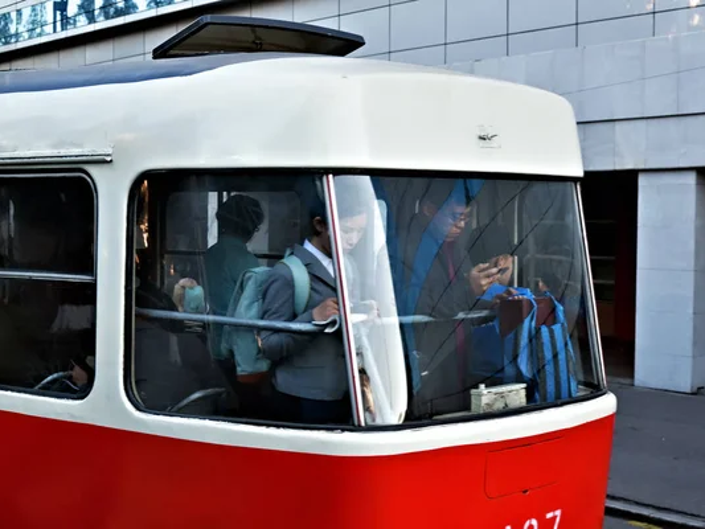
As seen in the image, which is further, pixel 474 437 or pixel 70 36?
pixel 70 36

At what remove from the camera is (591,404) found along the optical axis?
4.68m

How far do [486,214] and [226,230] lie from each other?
1017 mm

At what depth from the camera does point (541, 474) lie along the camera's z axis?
434cm

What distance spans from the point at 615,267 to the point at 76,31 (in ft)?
40.1

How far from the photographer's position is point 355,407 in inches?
154

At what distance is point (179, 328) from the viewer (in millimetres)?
4254

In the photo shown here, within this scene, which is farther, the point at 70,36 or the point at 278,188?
the point at 70,36

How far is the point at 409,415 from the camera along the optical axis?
4.02 metres

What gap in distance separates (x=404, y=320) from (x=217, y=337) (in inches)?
27.4

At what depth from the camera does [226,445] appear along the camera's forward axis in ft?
13.3

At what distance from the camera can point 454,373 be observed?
425cm

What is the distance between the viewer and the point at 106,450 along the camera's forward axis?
14.2 ft

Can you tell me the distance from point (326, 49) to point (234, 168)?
2496mm

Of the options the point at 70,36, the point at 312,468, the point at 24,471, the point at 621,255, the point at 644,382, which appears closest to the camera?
the point at 312,468

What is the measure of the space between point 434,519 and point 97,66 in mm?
2484

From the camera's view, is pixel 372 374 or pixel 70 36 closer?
pixel 372 374

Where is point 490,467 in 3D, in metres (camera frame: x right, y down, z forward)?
(0.51, 0.75, 4.15)

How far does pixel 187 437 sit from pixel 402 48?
1330 centimetres

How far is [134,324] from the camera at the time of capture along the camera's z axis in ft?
14.1

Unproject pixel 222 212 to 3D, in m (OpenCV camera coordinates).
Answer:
(-0.48, -0.19, 4.17)

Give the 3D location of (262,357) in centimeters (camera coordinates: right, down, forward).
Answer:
(-33, 34, 408)

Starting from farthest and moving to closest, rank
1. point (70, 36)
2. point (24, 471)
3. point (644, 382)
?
point (70, 36)
point (644, 382)
point (24, 471)
